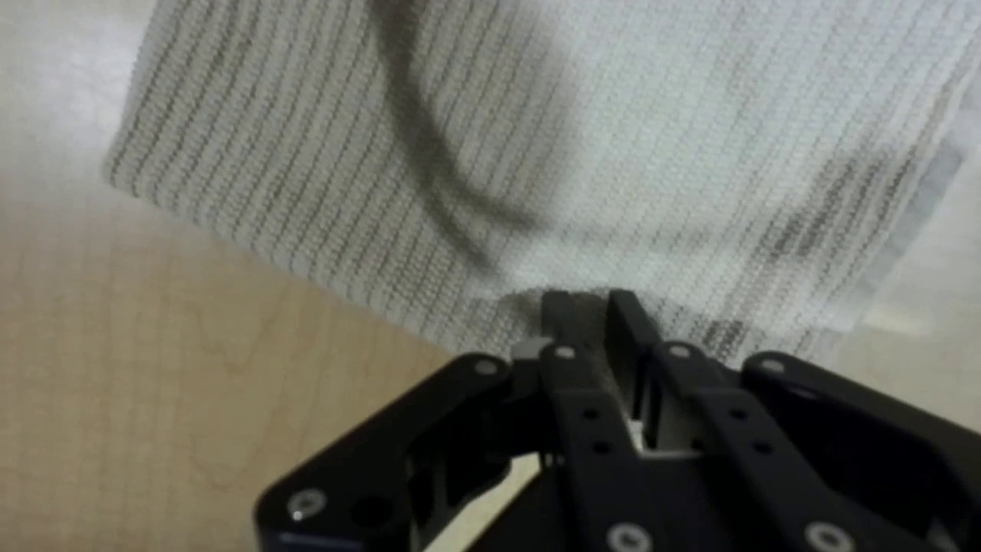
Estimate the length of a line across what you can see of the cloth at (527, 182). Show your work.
Actual span ≈ 25.1 cm
Edge pixels: (110, 182), (947, 182)
Span in the image = 947 − 110 = 837 px
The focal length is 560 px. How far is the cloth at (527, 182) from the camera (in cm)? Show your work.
Depth = focal length × actual span / span in the image = 560 × 25.1 / 837 = 16.8 cm
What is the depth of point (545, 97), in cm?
16.1
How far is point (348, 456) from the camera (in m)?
0.094
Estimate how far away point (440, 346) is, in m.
0.192
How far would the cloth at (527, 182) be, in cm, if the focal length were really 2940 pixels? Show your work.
Depth = focal length × actual span / span in the image = 2940 × 25.1 / 837 = 88.2 cm
